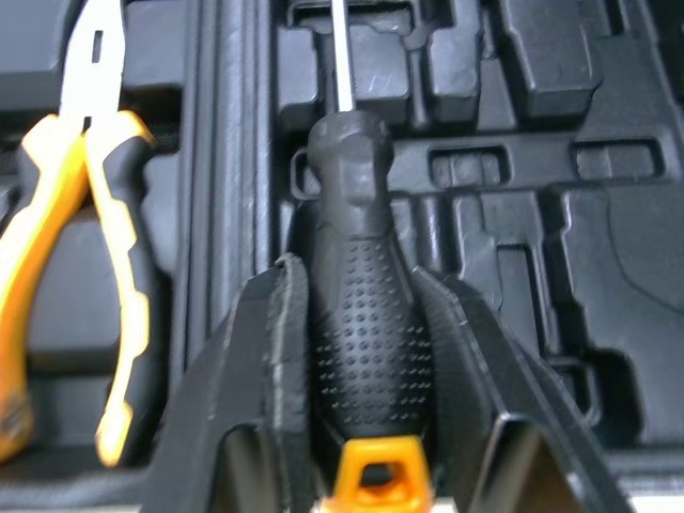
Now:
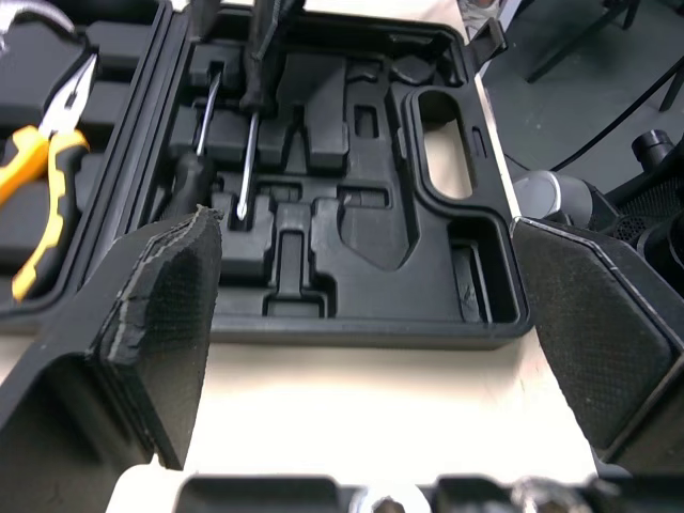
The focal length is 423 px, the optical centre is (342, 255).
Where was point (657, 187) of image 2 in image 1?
out of view
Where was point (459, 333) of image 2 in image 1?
out of view
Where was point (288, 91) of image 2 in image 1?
out of view
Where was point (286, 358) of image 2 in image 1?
hidden
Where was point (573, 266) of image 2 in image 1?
on the gripper
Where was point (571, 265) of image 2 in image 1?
on the gripper
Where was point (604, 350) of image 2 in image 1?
on the gripper
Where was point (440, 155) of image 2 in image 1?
out of view
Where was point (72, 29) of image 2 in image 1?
out of view
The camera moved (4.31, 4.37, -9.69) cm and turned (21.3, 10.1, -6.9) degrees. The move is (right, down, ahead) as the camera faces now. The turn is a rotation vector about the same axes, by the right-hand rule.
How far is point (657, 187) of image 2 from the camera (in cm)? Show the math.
In image 1: out of view, so can't triangulate
Depth by eye ~ 52.3 cm
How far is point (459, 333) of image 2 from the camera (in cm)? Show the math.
In image 1: out of view, so can't triangulate
Depth by eye ~ 18.8 cm
